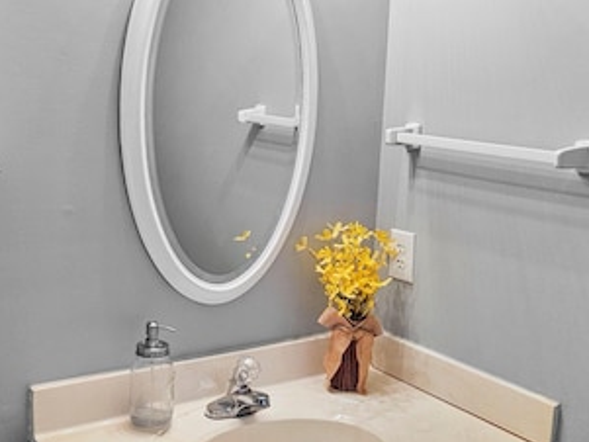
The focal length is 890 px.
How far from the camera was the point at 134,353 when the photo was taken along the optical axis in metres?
1.68

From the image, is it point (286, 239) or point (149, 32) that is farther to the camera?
point (286, 239)

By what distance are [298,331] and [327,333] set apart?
7cm

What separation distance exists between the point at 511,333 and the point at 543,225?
0.72ft

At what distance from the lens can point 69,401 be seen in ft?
5.22

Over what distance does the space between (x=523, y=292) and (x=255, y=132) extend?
1.93 feet

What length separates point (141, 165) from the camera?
1.61m

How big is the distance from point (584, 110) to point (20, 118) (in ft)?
3.11

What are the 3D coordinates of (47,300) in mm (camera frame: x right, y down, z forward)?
(-443, 143, 1557)

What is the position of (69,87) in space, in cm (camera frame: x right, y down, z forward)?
(-39, -24, 152)

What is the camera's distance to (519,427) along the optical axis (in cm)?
170

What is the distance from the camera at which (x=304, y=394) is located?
185cm

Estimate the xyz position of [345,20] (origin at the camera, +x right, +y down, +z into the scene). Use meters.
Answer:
(0.10, -0.41, 1.87)

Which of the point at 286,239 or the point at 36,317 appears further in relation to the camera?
the point at 286,239

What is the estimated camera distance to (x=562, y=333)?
1633 millimetres

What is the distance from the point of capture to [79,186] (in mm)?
1564

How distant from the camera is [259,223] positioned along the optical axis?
182 centimetres

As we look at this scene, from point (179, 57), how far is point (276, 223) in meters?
0.41

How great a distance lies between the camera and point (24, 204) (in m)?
1.50

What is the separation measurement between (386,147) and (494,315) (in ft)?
1.43
